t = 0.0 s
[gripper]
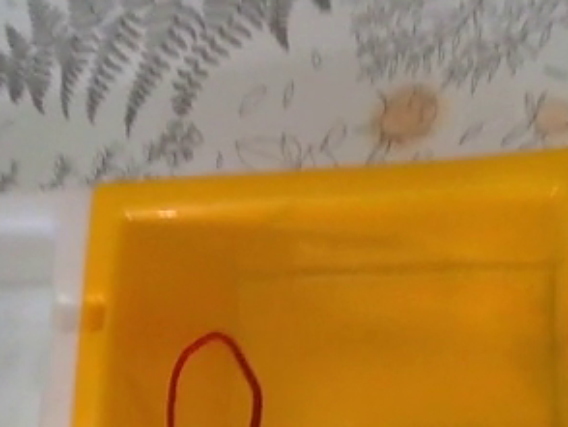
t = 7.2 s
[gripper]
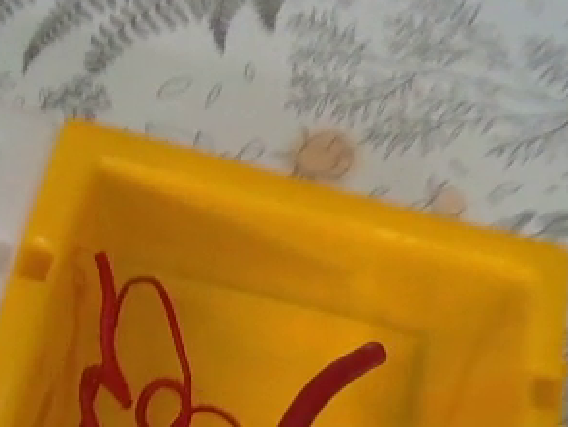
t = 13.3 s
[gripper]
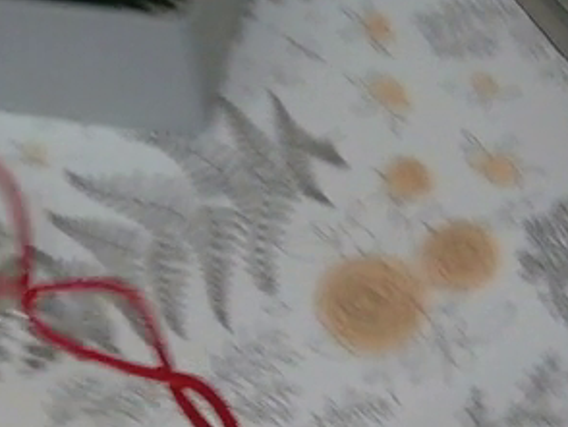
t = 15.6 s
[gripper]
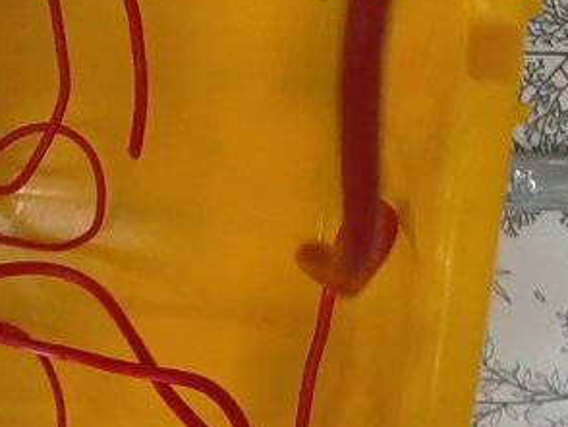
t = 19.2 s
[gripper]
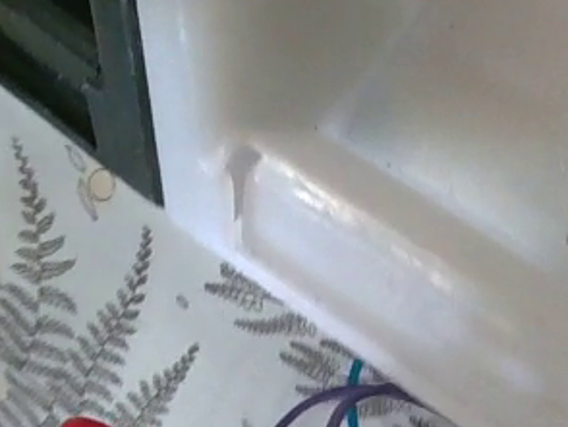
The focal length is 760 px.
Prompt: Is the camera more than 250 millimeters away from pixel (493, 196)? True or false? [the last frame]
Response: false

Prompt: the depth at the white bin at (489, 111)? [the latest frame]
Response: ~140 millimeters

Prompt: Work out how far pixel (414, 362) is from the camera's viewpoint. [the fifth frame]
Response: ~103 millimeters

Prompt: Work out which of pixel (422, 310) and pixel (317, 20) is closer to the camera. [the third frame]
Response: pixel (422, 310)

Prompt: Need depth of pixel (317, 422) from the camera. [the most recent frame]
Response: ~150 millimeters

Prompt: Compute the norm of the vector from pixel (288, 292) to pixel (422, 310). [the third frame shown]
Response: ~52 millimeters

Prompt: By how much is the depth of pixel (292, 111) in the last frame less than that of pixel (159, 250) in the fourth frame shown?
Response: 62 millimeters

